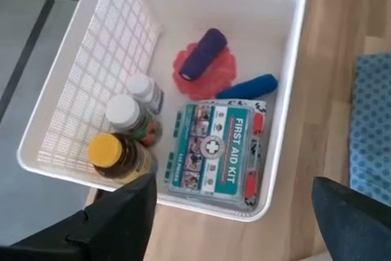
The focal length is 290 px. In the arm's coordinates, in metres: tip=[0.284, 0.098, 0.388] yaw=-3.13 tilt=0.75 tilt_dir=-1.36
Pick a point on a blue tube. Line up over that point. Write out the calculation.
Blue tube: at (247, 87)
Going straight down, the gripper lands at: (264, 240)
Error right in the image ≈ -0.010 m
Error up in the image ≈ 0.254 m
Image right, in the arm's axes = (cos(yaw), sin(yaw)) = (cos(-3.13), sin(-3.13)) = (-1.000, -0.012)
Image up, in the arm's axes = (-sin(yaw), cos(yaw)) = (0.012, -1.000)
Move = error right * image right + error up * image up = -0.010 * (-1.000, -0.012) + 0.254 * (0.012, -1.000) = (0.013, -0.254) m
Target = tip + move = (0.284, 0.098) + (0.013, -0.254) = (0.297, -0.156) m
Distance to move = sqrt(0.013^2 + (-0.254)^2) = 0.254 m
Lined up before moving (within 0.02 m)? 0.254 >= 0.02, so no
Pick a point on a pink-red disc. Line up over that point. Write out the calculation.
Pink-red disc: at (221, 71)
Going straight down, the gripper lands at: (264, 240)
Error right in the image ≈ -0.058 m
Error up in the image ≈ 0.296 m
Image right, in the arm's axes = (cos(yaw), sin(yaw)) = (cos(-3.13), sin(-3.13)) = (-1.000, -0.012)
Image up, in the arm's axes = (-sin(yaw), cos(yaw)) = (0.012, -1.000)
Move = error right * image right + error up * image up = -0.058 * (-1.000, -0.012) + 0.296 * (0.012, -1.000) = (0.062, -0.295) m
Target = tip + move = (0.284, 0.098) + (0.062, -0.295) = (0.346, -0.197) m
Distance to move = sqrt(0.062^2 + (-0.295)^2) = 0.301 m
Lined up before moving (within 0.02 m)? 0.301 >= 0.02, so no
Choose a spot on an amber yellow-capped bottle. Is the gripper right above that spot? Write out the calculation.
Amber yellow-capped bottle: at (112, 152)
Going straight down, the gripper lands at: (264, 240)
Error right in the image ≈ -0.200 m
Error up in the image ≈ 0.114 m
Image right, in the arm's axes = (cos(yaw), sin(yaw)) = (cos(-3.13), sin(-3.13)) = (-1.000, -0.012)
Image up, in the arm's axes = (-sin(yaw), cos(yaw)) = (0.012, -1.000)
Move = error right * image right + error up * image up = -0.200 * (-1.000, -0.012) + 0.114 * (0.012, -1.000) = (0.201, -0.112) m
Target = tip + move = (0.284, 0.098) + (0.201, -0.112) = (0.485, -0.014) m
Distance to move = sqrt(0.201^2 + (-0.112)^2) = 0.230 m
Lined up (within 0.02 m)? 0.230 >= 0.02, so no
